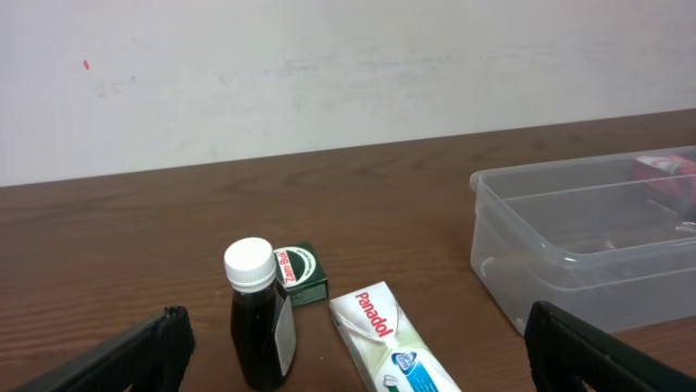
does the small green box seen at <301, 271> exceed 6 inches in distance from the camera yes
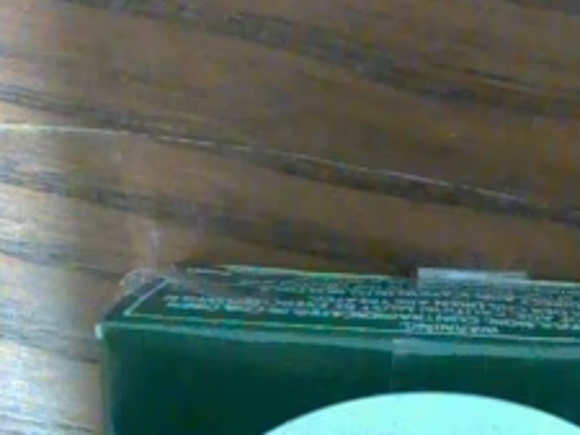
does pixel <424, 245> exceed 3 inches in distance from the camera yes
